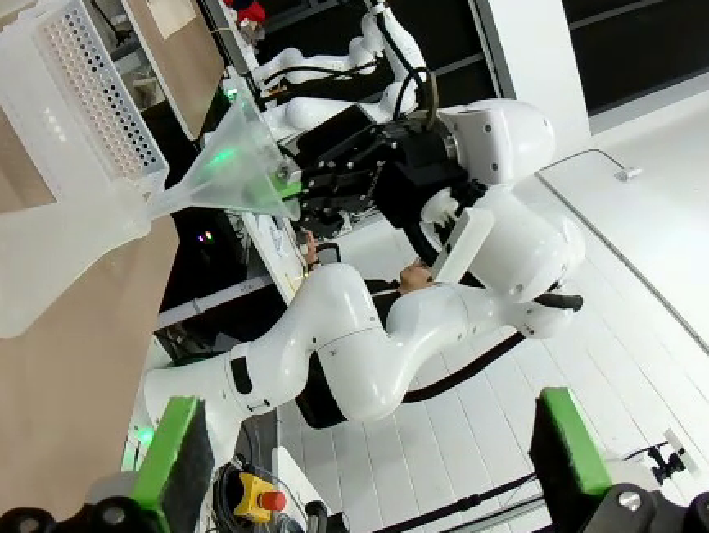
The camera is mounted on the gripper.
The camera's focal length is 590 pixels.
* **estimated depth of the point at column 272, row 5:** 4.3m
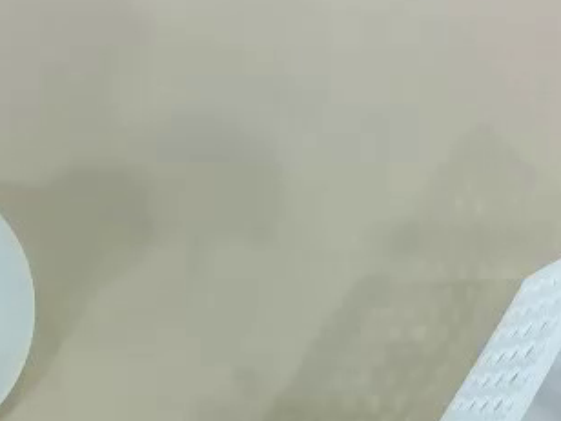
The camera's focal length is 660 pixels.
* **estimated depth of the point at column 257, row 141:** 0.3m
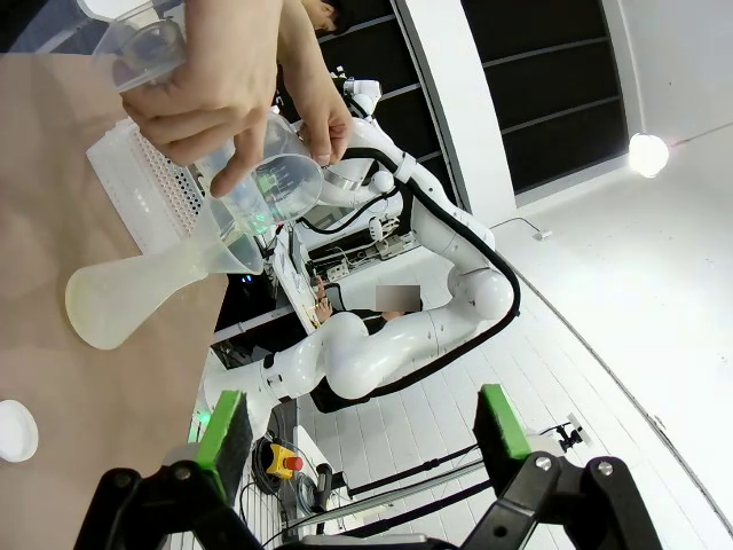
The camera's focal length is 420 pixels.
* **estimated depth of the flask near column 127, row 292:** 0.4m
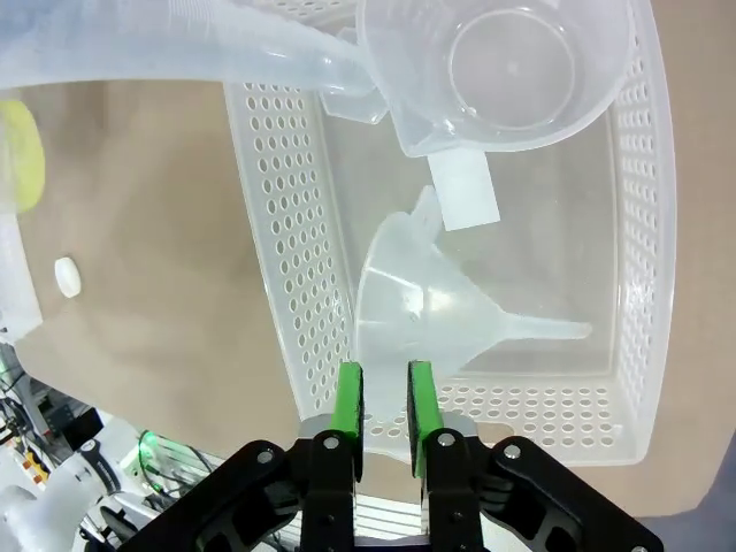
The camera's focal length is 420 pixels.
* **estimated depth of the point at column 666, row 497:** 0.3m
